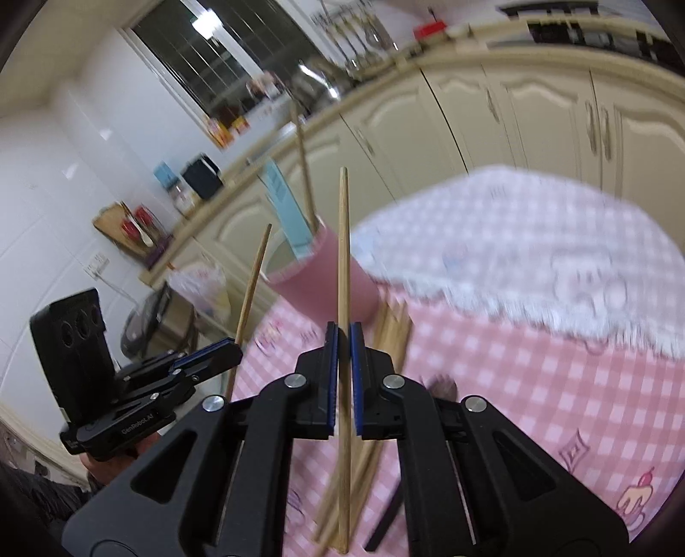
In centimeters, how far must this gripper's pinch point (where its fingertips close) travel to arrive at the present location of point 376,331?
14.0

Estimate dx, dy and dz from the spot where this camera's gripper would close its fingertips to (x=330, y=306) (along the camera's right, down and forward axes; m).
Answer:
(-0.015, 0.005, 0.121)

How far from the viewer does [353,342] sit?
104 mm

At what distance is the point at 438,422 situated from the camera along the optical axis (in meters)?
0.057

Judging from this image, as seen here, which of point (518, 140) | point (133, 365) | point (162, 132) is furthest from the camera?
point (162, 132)

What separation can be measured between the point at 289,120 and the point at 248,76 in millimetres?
424

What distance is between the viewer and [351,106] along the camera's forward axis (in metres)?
0.951

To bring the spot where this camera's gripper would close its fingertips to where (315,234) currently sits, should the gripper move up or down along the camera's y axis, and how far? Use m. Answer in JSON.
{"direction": "up", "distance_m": 0.066}

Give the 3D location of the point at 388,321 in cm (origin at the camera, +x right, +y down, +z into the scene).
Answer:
(4.4, 5.9, 26.2)

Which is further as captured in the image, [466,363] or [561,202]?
[561,202]

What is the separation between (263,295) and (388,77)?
123.1 cm

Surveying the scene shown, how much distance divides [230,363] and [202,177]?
4.271 feet

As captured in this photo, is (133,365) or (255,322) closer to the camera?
(133,365)

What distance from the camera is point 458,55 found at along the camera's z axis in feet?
2.048

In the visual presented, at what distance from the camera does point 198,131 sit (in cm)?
128.6

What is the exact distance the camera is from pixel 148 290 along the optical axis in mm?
1137

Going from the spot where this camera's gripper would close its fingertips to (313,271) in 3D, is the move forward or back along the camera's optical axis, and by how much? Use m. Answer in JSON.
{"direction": "forward", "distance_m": 0.095}

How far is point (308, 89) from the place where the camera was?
108.9cm

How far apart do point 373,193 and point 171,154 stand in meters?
1.263

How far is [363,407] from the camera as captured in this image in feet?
0.232

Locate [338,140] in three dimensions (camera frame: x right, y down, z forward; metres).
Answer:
(-0.025, -0.513, 1.023)

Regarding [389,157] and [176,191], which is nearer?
[389,157]

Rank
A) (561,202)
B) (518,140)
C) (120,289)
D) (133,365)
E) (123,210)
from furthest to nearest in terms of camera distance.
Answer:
(123,210), (120,289), (518,140), (561,202), (133,365)

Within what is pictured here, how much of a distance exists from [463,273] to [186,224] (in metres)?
1.452

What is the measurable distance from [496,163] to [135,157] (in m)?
1.976

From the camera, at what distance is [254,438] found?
0.172 ft

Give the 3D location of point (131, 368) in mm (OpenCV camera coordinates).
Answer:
(-186, 92, 160)
